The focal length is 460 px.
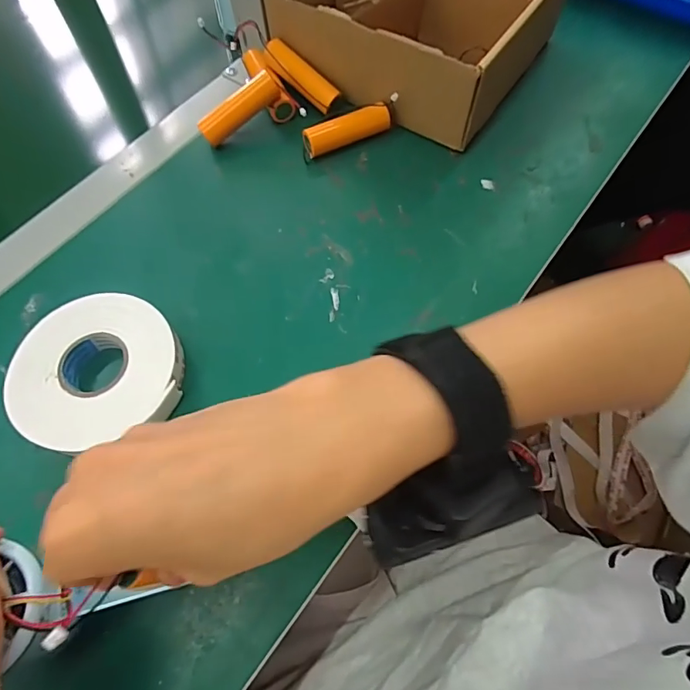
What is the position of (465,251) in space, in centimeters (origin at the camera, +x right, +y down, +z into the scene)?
(8.9, -6.9, 33.7)

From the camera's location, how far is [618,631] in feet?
0.836

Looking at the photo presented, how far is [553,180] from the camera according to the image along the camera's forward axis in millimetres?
363

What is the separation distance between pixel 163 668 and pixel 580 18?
0.629 metres

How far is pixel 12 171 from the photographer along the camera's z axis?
1.231 meters

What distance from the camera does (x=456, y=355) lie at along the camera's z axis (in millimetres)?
157

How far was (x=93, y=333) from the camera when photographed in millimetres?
294

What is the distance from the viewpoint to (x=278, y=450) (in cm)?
13.8

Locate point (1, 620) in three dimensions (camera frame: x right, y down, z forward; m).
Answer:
(-0.140, 0.112, 0.185)

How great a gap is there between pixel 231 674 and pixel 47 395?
0.188 meters

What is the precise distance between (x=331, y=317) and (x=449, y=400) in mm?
174

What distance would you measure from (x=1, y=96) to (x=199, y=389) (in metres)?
1.323

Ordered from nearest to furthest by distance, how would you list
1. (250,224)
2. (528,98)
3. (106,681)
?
(106,681) < (250,224) < (528,98)

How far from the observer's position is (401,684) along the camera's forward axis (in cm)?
33.7

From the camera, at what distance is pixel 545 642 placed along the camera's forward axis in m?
0.283

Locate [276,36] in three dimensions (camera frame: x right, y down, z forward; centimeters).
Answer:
(-5.7, -25.9, 38.3)

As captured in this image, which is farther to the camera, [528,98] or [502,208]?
[528,98]

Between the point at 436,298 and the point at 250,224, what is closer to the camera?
the point at 436,298

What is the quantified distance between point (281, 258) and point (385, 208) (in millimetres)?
90

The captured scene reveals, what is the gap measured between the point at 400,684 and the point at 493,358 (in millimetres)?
302

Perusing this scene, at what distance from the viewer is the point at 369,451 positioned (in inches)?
5.55

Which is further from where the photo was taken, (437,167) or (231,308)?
(437,167)

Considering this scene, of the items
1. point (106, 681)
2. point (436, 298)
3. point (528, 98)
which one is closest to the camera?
point (106, 681)
